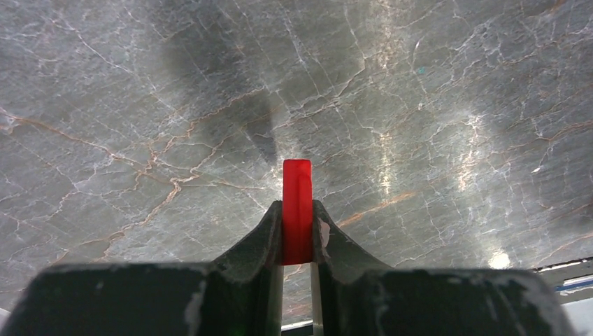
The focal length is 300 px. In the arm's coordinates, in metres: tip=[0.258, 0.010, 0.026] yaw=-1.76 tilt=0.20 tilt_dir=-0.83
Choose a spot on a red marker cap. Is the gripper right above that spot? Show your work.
Red marker cap: at (296, 203)
Spot straight below the gripper: (293, 181)
Gap right in the picture ≈ -0.003 m
Gap up in the picture ≈ 0.029 m (measured in the arm's xy plane; from this camera angle, the point appears below the landing spot)
Picture right, in the arm's axes = (cos(yaw), sin(yaw)) = (cos(-1.76), sin(-1.76)) = (-0.188, -0.982)
Picture up, in the arm's axes = (-sin(yaw), cos(yaw)) = (0.982, -0.188)
Move = gap right · picture right + gap up · picture up = -0.003 · (-0.188, -0.982) + 0.029 · (0.982, -0.188) = (0.029, -0.003) m
Target = tip + move = (0.258, 0.010) + (0.029, -0.003) = (0.287, 0.007) m
Distance to move = √(0.029² + (-0.003)²) = 0.029 m
Lined up (within 0.02 m)? 0.029 ≥ 0.02, so no
